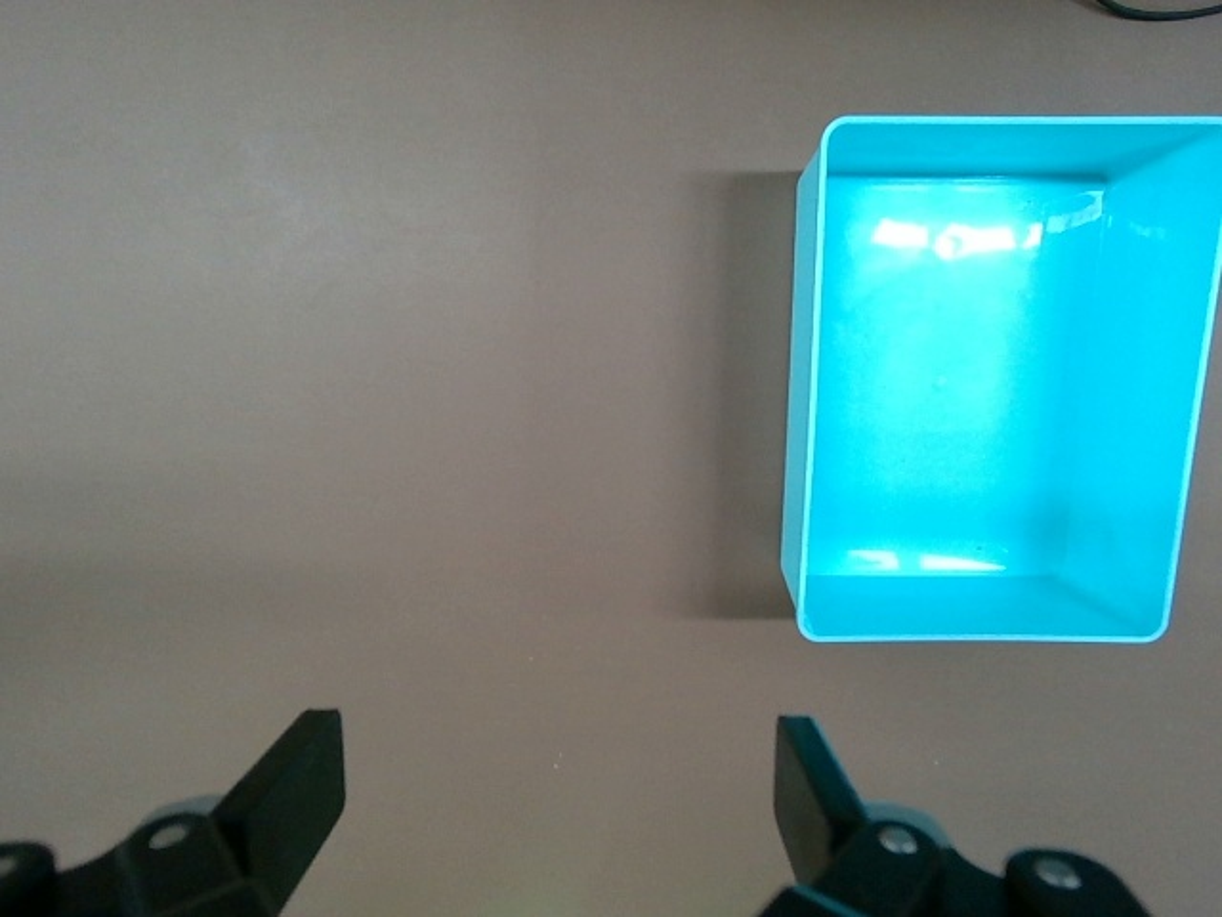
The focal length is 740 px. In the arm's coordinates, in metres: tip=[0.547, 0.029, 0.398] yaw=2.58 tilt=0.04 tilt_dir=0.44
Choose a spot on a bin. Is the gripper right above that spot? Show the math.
Bin: at (810, 381)
Where the gripper would land: (608, 460)
Error right in the image ≈ 0.128 m
Error up in the image ≈ 0.063 m
Image right, in the arm's axes = (cos(yaw), sin(yaw)) = (cos(2.58), sin(2.58)) = (-0.846, 0.533)
Image up, in the arm's axes = (-sin(yaw), cos(yaw)) = (-0.533, -0.846)
Move = error right × image right + error up × image up = 0.128 × (-0.846, 0.533) + 0.063 × (-0.533, -0.846) = (-0.142, 0.015) m
Target = tip + move = (0.547, 0.029) + (-0.142, 0.015) = (0.405, 0.044) m
Length of the move = √((-0.142)² + 0.015²) = 0.143 m
Lined up (within 0.02 m)? 0.143 ≥ 0.02, so no
